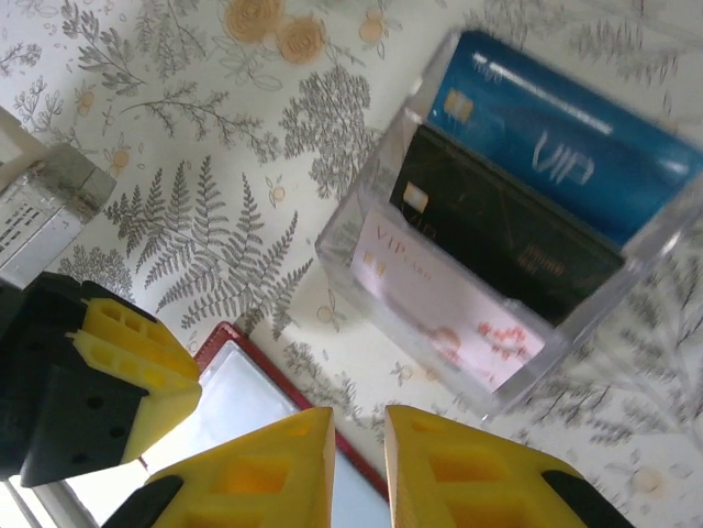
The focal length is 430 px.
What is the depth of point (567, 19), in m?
0.200
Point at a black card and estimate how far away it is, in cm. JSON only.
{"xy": [505, 231], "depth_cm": 15.7}
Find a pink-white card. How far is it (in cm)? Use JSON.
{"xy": [439, 297], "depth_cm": 17.7}
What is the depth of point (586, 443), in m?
0.185
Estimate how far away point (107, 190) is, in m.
0.157
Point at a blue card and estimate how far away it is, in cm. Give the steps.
Location: (560, 143)
Edge pixels: (444, 80), (667, 202)
Apparent span = √((667 − 444)² + (202 − 80)²) = 254 px
True span ≈ 8.6 cm
Distance = focal length × true span / apparent span = 430 × 8.6 / 254 = 14.6 cm
